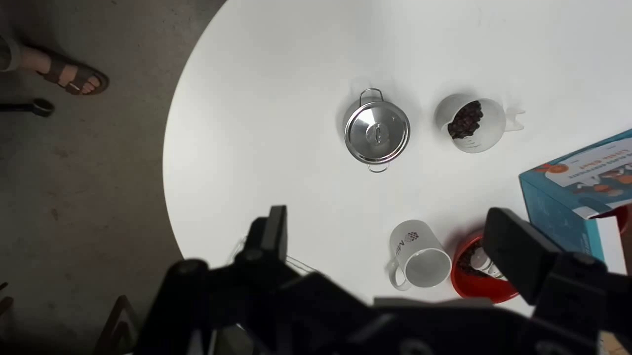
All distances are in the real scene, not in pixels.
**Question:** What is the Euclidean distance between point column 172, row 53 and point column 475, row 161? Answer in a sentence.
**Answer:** distance from point column 172, row 53 to point column 475, row 161 is roughly 43.1 inches

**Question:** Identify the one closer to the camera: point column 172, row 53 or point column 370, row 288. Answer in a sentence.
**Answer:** The nearer to the camera, of point column 172, row 53 and point column 370, row 288, is point column 370, row 288.

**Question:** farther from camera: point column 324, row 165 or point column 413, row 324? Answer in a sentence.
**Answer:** Between point column 324, row 165 and point column 413, row 324, the greater distance from the camera belongs to point column 324, row 165.

